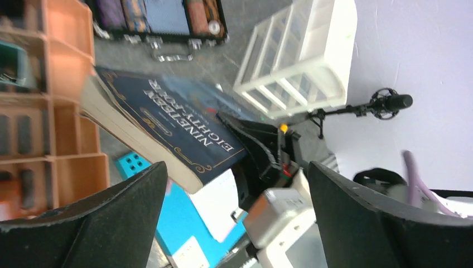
the fanned book at (155,110) fingertip range:
4 inches
